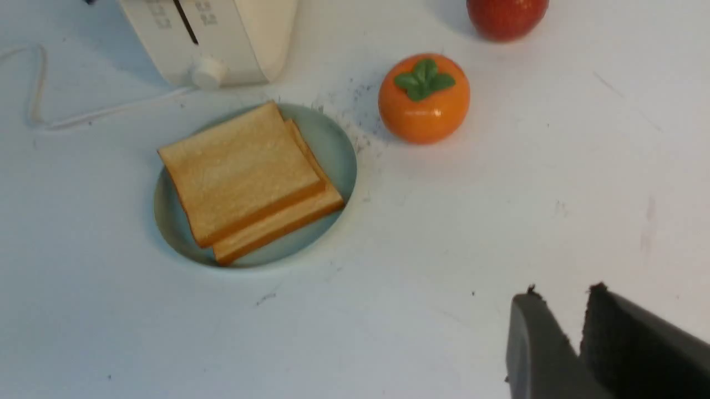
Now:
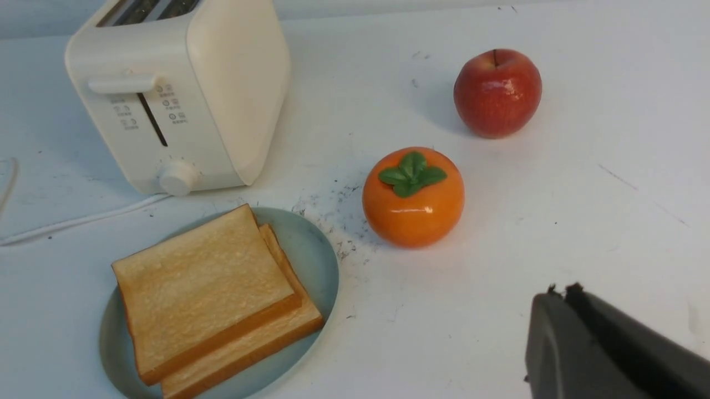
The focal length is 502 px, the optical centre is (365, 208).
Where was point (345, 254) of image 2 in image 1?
[360, 147]
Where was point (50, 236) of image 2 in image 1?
[90, 121]
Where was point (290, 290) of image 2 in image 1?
[316, 177]
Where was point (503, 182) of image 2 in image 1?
[505, 86]
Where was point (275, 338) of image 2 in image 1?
[304, 216]
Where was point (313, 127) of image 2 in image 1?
[329, 24]
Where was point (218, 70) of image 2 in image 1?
out of view
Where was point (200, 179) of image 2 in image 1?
[228, 74]
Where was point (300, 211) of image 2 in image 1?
[319, 107]
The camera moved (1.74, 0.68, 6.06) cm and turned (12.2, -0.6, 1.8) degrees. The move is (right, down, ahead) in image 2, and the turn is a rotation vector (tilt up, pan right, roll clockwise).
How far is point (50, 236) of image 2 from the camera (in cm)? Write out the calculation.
In image 1: (90, 121)
Lens distortion: small
Corrected for the turn = (90, 121) rotated by (-12.2, 0.6, -1.8) degrees = (99, 237)
Disparity in x = 99 - 50 = 49 px
Pixels from centre = 99 - 365 = -266 px
Depth = (focal length * move right - pixels from centre * move ahead) / disparity = (502 * 1.74 - (-266) * 6.06) / 49 = (873.48 - (-1611.96)) / 49 = 2485.44 / 49 = 50.7 cm
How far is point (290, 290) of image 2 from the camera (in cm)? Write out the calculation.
In image 1: (316, 177)
Lens distortion: small
Corrected for the turn = (316, 177) rotated by (-12.2, 0.6, -1.8) degrees = (322, 286)
Disparity in x = 322 - 290 = 32 px
Pixels from centre = 322 - 365 = -43 px
Depth = (focal length * move right - pixels from centre * move ahead) / disparity = (502 * 1.74 - (-43) * 6.06) / 32 = (873.48 - (-260.58)) / 32 = 1134.06 / 32 = 35.4 cm
